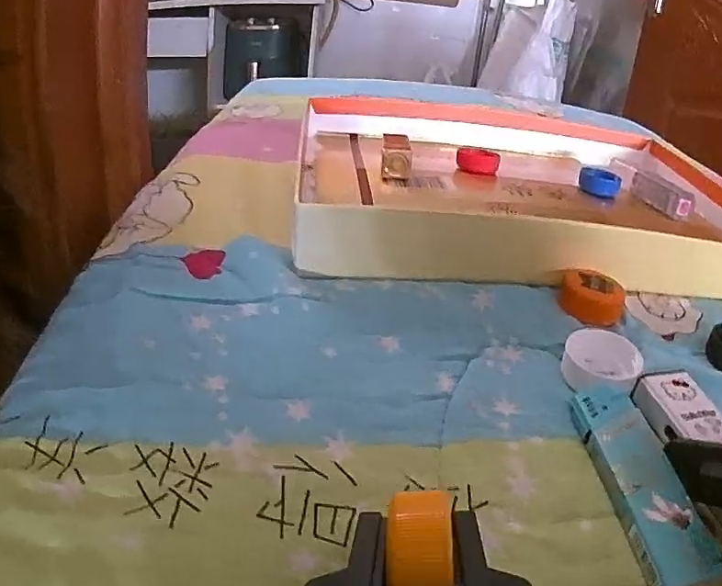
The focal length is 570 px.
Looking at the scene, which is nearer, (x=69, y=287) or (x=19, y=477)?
(x=19, y=477)

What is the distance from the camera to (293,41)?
1748mm

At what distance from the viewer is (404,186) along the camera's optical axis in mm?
339

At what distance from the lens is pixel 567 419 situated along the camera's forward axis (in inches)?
7.01

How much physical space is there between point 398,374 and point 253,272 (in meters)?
0.087

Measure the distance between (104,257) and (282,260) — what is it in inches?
3.44

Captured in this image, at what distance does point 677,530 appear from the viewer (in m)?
0.125

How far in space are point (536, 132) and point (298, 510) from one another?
39.7 centimetres

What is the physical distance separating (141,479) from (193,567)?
0.033m

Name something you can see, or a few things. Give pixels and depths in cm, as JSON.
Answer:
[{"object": "cartoon quilt", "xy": [242, 384], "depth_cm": 18.0}, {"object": "orange bottle cap", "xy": [418, 557], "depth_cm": 9.2}, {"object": "light blue box", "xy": [648, 496], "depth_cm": 13.7}]

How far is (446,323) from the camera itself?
0.220 metres

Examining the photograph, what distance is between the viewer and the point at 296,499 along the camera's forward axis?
14.2 cm

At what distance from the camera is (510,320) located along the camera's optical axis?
8.98 inches

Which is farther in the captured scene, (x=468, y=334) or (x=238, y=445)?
(x=468, y=334)

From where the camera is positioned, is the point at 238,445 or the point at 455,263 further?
the point at 455,263

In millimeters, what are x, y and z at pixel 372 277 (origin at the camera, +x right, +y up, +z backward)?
(5, 7, -249)

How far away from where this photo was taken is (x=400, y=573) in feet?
0.300

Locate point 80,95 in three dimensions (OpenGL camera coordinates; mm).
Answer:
(-142, 104, -249)
